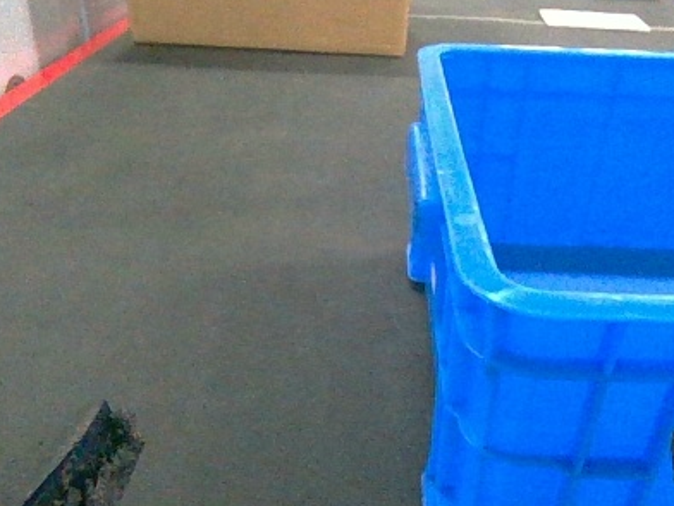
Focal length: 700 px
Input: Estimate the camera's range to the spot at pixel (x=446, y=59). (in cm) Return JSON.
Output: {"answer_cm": 49.6}
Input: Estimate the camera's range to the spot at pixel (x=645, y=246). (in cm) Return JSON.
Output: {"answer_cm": 56.6}
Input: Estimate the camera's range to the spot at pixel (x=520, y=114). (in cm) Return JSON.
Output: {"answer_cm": 51.4}
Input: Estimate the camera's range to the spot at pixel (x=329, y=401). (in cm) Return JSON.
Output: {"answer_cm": 42.5}
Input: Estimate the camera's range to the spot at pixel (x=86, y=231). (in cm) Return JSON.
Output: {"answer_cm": 62.0}
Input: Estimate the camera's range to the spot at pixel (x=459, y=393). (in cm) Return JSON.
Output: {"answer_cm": 27.1}
